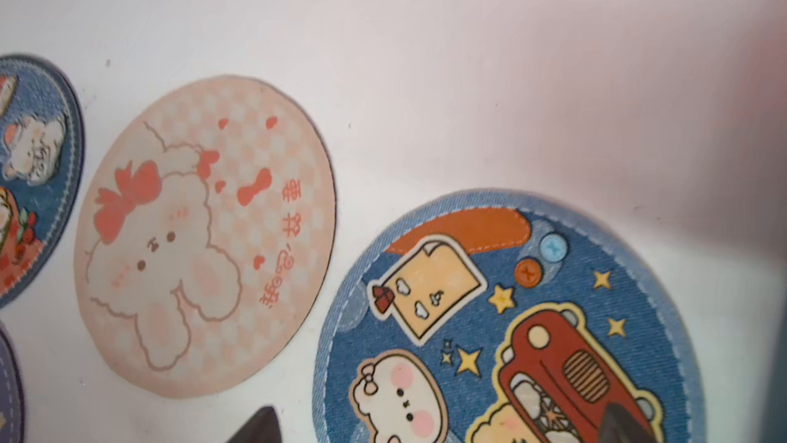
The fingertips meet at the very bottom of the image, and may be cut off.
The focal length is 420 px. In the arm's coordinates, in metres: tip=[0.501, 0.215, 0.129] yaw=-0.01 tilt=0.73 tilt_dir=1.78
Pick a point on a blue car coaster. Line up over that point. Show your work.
Blue car coaster: pixel (507, 336)
Going straight down, the gripper lands at: (490, 364)
Offset right in the image ≈ 0.008 m
Offset up in the image ≈ 0.012 m
Image right, in the arm's axes = (cos(yaw), sin(yaw)) = (cos(-0.01), sin(-0.01)) = (1.000, -0.010)
Image up, in the arm's axes = (-sin(yaw), cos(yaw)) = (0.010, 1.000)
Move = offset right × image right + offset up × image up = 0.008 × (1.000, -0.010) + 0.012 × (0.010, 1.000) = (0.008, 0.012) m
Goal = tip + move = (0.501, 0.215) + (0.008, 0.012) = (0.509, 0.227) m
Distance to move = √(0.008² + 0.012²) = 0.014 m
Lined up already (within 0.02 m)? 0.014 < 0.02, so yes
